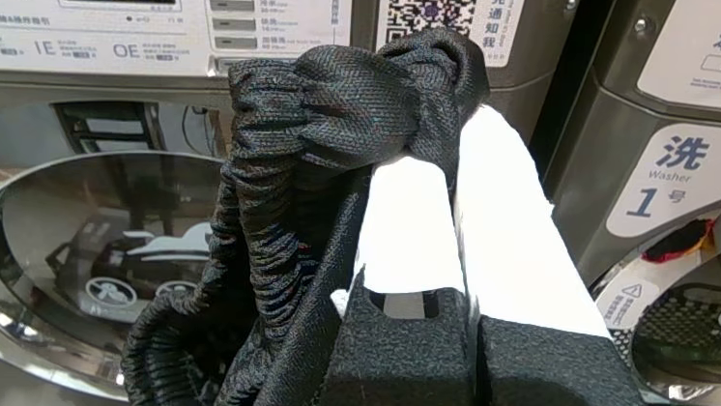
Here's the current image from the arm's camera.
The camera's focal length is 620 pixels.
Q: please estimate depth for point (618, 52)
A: Approx. 46 cm
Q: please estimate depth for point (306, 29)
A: Approx. 42 cm
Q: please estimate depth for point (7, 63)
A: Approx. 44 cm
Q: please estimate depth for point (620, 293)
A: Approx. 68 cm
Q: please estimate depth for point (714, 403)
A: Approx. 86 cm
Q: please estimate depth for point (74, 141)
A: Approx. 52 cm
